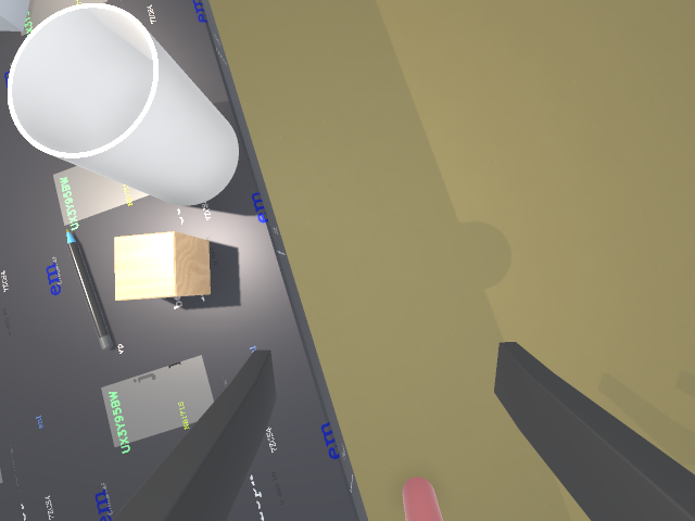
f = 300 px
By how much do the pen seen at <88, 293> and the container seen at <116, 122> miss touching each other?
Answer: 0.076 metres.
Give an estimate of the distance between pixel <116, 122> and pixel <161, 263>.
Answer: 0.121 metres.
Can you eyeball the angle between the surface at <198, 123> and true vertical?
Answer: 0°.
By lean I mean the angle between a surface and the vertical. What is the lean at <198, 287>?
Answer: 0°.
